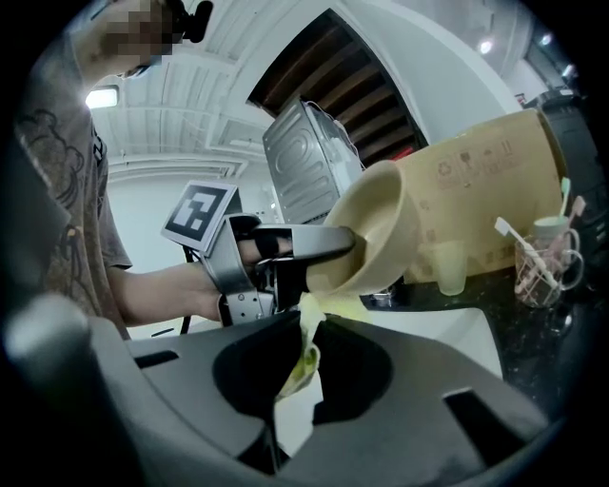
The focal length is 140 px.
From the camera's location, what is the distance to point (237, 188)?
11.6 cm

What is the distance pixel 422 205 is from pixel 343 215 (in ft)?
0.910

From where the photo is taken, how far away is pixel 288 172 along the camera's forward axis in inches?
34.82

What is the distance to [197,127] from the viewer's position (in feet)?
4.210

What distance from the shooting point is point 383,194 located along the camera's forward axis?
11.5 centimetres

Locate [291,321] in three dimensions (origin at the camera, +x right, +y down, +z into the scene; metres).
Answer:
(-0.009, 0.055, 0.088)

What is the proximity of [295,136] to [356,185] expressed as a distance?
0.897m

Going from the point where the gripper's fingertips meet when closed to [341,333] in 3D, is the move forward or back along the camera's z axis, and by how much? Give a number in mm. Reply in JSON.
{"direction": "back", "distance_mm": 34}

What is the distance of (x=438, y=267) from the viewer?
0.946 feet

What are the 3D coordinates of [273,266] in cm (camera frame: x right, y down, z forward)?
(-3.0, 2.5, 13.1)

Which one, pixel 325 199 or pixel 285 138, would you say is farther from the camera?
pixel 285 138

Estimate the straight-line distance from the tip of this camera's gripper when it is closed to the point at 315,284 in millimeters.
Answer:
34

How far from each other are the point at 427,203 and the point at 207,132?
82.31 inches

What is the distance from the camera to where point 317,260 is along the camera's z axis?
138 mm

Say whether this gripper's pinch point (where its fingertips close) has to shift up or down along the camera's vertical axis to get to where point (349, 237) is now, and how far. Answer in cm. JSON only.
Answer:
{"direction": "up", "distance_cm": 5.7}

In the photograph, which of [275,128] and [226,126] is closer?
[275,128]

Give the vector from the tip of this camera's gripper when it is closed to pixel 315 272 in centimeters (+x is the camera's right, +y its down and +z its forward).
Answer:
(1.6, -2.2, 3.1)

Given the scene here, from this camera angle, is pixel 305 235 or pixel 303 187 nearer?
pixel 305 235

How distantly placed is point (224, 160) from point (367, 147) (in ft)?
6.555

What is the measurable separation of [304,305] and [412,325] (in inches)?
9.40

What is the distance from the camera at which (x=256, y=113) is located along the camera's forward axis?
1.288m

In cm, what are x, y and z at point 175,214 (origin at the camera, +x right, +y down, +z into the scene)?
(-11.9, -2.4, 10.4)

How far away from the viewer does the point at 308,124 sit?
0.707 meters

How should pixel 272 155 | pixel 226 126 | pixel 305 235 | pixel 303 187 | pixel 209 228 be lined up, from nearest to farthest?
pixel 209 228 < pixel 305 235 < pixel 303 187 < pixel 272 155 < pixel 226 126

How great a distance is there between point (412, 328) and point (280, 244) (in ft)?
0.874

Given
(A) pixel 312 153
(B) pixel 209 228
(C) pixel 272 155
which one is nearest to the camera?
(B) pixel 209 228

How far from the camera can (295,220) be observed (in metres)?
0.930
